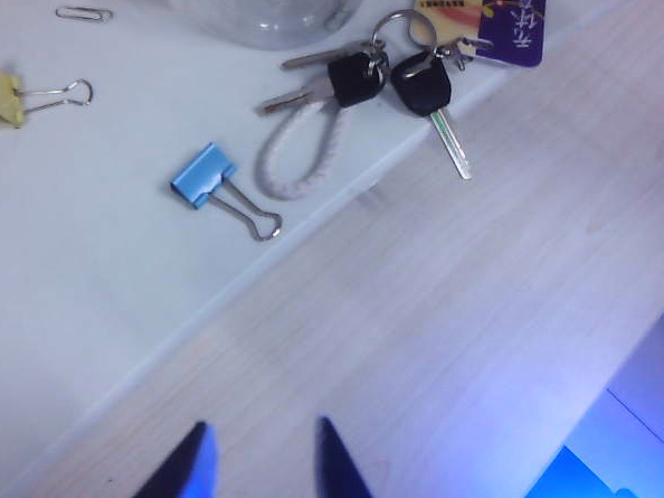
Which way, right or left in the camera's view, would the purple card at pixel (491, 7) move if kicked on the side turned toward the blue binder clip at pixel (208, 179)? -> Right
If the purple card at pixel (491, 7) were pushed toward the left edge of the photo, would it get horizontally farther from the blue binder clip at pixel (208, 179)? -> No
